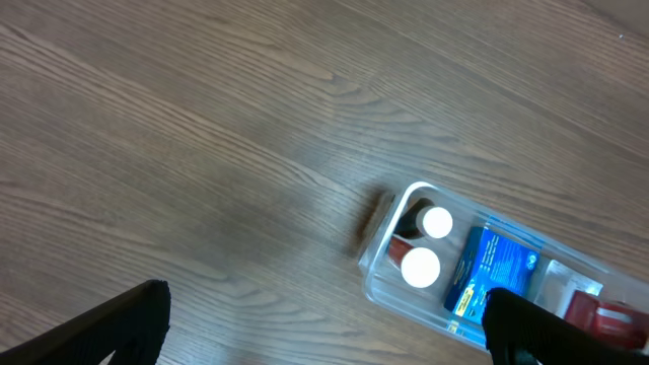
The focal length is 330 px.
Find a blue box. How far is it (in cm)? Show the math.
Location: (497, 264)
Edge pixels: (475, 321), (507, 238)
Size in pixels = sqrt((507 - 475)**2 + (321 - 238)**2) = 89 px
True size ~ 10.9 cm
Distance = focal length * true size / size in pixels = 330 * 10.9 / 89 = 40.4 cm
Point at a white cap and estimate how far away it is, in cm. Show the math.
Location: (420, 263)
Edge pixels: (420, 247), (420, 287)
Size in pixels = 287 - 247 = 40 px
True size ~ 3.4 cm
Distance = focal length * true size / size in pixels = 330 * 3.4 / 40 = 28.1 cm
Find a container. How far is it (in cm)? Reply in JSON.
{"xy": [433, 317], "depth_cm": 41.7}
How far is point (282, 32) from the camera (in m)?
0.412
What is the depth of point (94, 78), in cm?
38.7
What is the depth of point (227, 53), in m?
0.404
